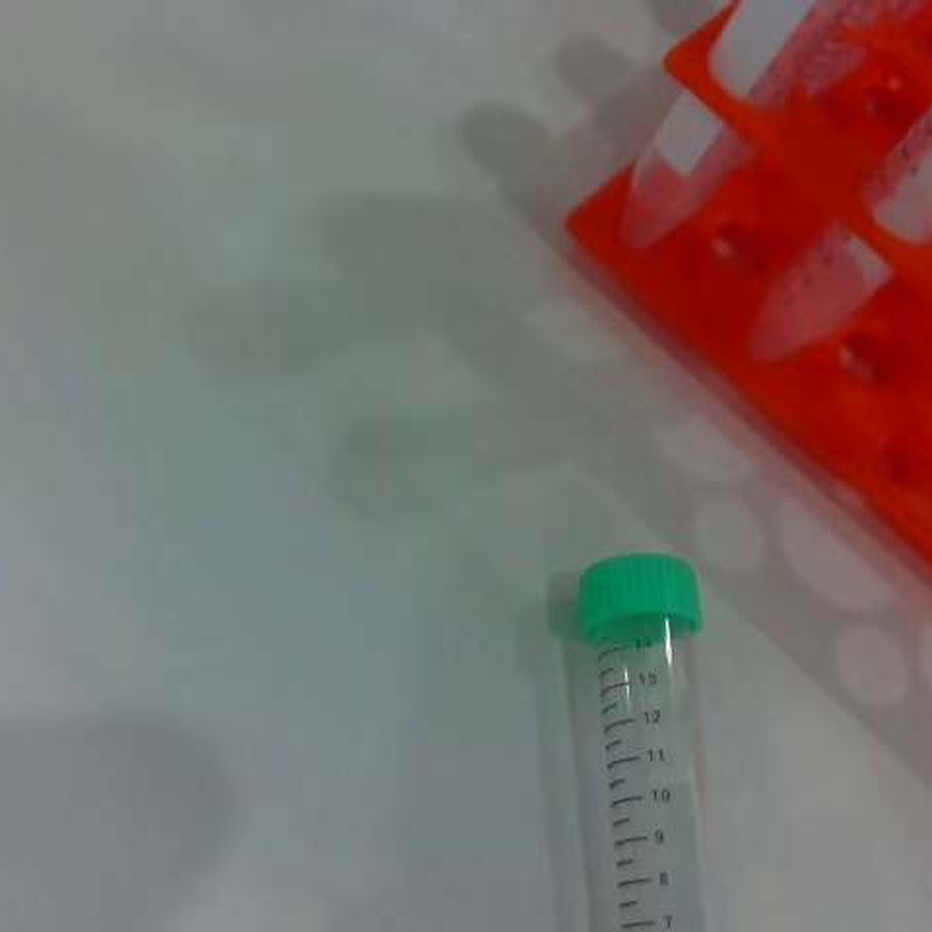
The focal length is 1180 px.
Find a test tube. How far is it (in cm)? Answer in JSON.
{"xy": [630, 659], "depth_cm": 19.7}
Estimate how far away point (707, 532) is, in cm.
22.9
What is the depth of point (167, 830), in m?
0.177
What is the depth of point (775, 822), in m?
0.207
